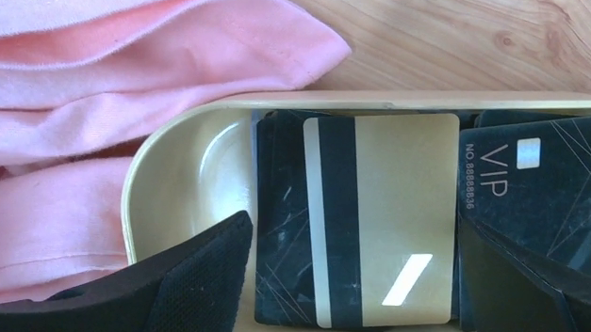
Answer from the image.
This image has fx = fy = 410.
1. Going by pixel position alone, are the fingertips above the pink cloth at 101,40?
No
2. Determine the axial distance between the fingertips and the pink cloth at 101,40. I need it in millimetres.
About 17 mm
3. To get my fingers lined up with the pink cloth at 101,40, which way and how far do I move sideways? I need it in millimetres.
71 mm left
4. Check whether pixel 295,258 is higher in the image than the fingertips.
No
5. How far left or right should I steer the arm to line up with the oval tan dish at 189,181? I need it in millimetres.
62 mm left
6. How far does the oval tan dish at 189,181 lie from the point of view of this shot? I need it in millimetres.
About 151 mm
